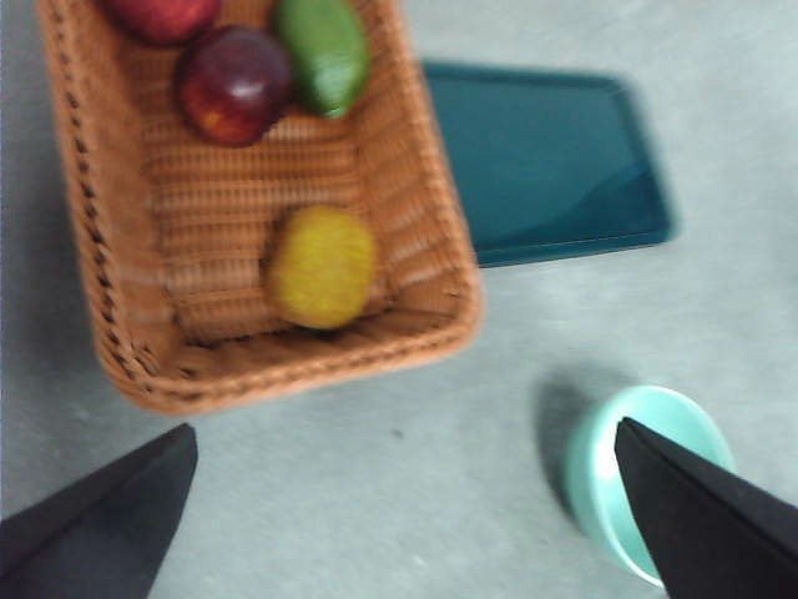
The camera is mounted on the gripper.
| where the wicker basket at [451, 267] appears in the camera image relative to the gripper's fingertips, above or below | above |
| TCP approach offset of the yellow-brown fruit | 182 millimetres |
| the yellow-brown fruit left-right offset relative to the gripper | left 47 millimetres |
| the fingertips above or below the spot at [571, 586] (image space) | above |
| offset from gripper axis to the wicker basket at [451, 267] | right 24 millimetres, down 27 millimetres |
